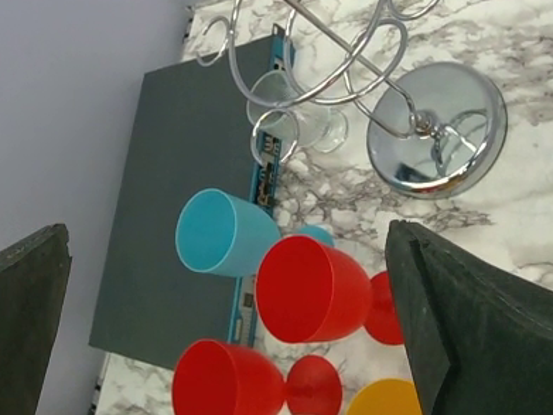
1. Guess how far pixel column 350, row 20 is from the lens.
70.2 cm.
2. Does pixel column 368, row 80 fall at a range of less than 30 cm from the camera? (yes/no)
No.
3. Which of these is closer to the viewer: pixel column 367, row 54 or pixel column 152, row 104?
Pixel column 367, row 54.
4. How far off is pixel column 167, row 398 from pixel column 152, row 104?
44.0 cm.
